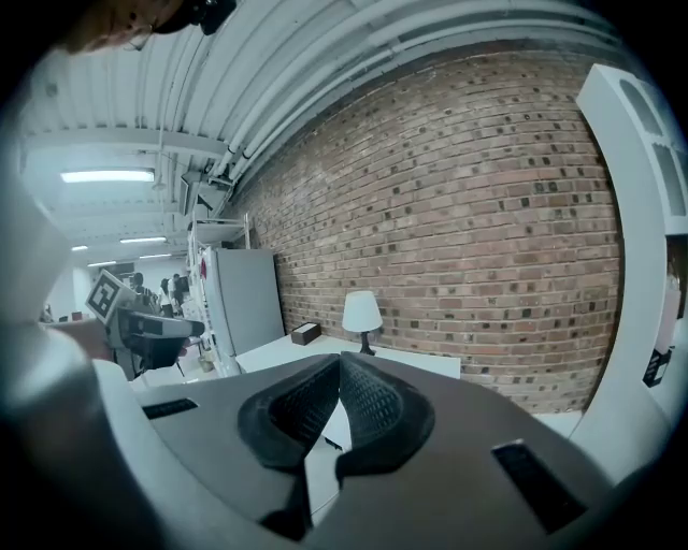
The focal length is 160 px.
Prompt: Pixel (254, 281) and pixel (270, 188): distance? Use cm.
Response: Around 98.3 cm.

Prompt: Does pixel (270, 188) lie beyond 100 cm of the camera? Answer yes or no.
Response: Yes.

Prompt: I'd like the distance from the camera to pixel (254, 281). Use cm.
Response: Around 124.8 cm.

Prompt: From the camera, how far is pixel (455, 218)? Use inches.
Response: Around 24.6 in.

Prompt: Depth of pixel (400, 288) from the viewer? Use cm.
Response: Around 81.9 cm.

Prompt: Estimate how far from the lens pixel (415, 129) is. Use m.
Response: Around 0.653 m.

